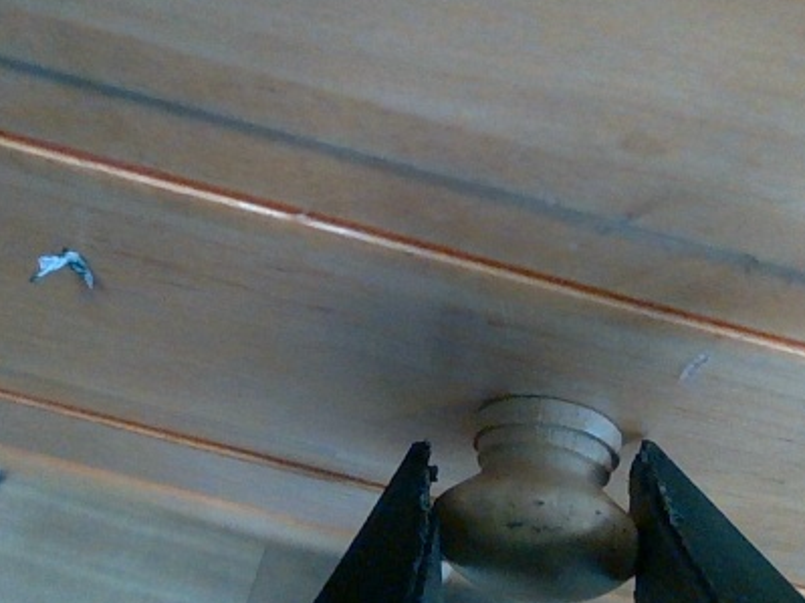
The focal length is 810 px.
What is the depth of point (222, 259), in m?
0.08
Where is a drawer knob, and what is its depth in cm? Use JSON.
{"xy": [539, 503], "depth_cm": 8.4}
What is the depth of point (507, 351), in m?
0.09
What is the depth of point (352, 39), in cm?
5.8
